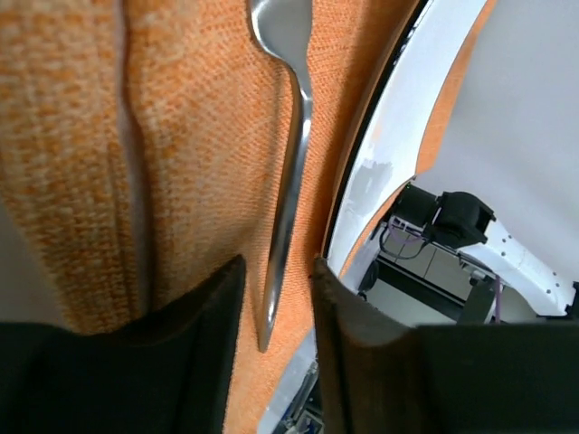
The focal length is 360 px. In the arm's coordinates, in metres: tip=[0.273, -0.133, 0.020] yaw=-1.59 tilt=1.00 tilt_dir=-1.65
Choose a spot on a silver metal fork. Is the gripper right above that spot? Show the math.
Silver metal fork: pixel (280, 22)
Where the gripper would land: (275, 259)
Error right in the picture ≈ 0.015 m
Error up in the picture ≈ 0.089 m
Picture right, in the arm's axes = (cos(yaw), sin(yaw)) = (cos(-1.59), sin(-1.59)) = (-0.019, -1.000)
Picture up, in the arm's axes = (-sin(yaw), cos(yaw)) = (1.000, -0.019)
Move = error right × picture right + error up × picture up = 0.015 × (-0.019, -1.000) + 0.089 × (1.000, -0.019) = (0.089, -0.017) m
Goal = tip + move = (0.273, -0.133) + (0.089, -0.017) = (0.362, -0.150) m
Length of the move = √(0.089² + (-0.017)²) = 0.091 m
Lined up (within 0.02 m)? 0.091 ≥ 0.02, so no
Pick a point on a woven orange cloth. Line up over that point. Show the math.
Woven orange cloth: pixel (212, 99)
Where the gripper would land: (275, 259)
Error right in the picture ≈ -0.009 m
Error up in the picture ≈ 0.079 m
Picture right, in the arm's axes = (cos(yaw), sin(yaw)) = (cos(-1.59), sin(-1.59)) = (-0.019, -1.000)
Picture up, in the arm's axes = (-sin(yaw), cos(yaw)) = (1.000, -0.019)
Move = error right × picture right + error up × picture up = -0.009 × (-0.019, -1.000) + 0.079 × (1.000, -0.019) = (0.079, 0.007) m
Goal = tip + move = (0.273, -0.133) + (0.079, 0.007) = (0.352, -0.126) m
Length of the move = √(0.079² + 0.007²) = 0.079 m
Lined up already (within 0.02 m)? 0.079 ≥ 0.02, so no
